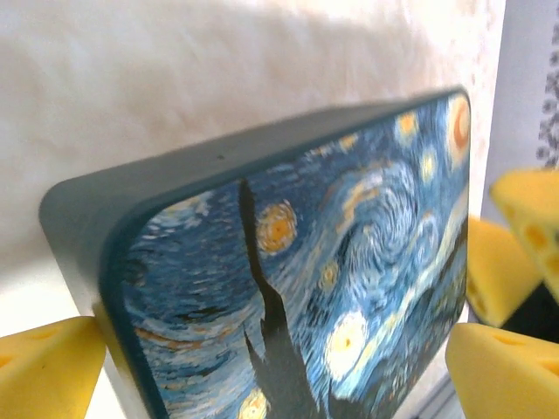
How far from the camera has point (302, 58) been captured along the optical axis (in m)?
0.185

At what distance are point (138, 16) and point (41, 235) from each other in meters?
0.085

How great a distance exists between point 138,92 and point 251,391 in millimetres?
110

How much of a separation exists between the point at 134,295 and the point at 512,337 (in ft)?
0.286

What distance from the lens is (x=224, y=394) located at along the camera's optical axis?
0.282 feet

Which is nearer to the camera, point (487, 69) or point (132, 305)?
point (132, 305)

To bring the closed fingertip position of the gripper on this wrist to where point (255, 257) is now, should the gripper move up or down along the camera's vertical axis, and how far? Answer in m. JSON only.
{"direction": "up", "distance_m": 0.023}

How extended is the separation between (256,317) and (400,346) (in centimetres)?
8.2

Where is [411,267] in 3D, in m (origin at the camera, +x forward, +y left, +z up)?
(0.136, -0.055, -0.022)

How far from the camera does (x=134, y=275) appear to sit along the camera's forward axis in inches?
2.65

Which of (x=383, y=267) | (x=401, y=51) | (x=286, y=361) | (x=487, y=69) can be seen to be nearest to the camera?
(x=286, y=361)

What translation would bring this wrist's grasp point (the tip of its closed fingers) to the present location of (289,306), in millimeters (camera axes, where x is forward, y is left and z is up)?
(1, -4, 8)

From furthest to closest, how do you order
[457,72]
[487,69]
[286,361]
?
[487,69] > [457,72] > [286,361]

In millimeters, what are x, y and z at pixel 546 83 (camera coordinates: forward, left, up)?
(442, -355, 168)

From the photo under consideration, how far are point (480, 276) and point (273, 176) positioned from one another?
0.163m

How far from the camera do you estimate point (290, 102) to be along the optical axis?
183 mm

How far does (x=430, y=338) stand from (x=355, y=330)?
7.2 cm

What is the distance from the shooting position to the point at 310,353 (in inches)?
4.05

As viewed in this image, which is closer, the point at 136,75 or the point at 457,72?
the point at 136,75

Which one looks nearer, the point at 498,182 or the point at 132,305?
the point at 132,305

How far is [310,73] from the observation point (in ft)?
0.625

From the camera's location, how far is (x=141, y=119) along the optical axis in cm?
13.1

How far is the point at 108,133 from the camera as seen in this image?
4.87 inches

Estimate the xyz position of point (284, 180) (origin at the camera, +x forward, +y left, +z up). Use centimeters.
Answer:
(8.6, -0.3, 0.8)

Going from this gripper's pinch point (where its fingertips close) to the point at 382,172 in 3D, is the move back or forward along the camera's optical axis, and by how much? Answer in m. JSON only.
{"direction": "forward", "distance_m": 0.017}

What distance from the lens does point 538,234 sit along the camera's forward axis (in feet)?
0.417

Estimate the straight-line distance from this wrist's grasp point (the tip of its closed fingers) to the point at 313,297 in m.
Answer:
0.016
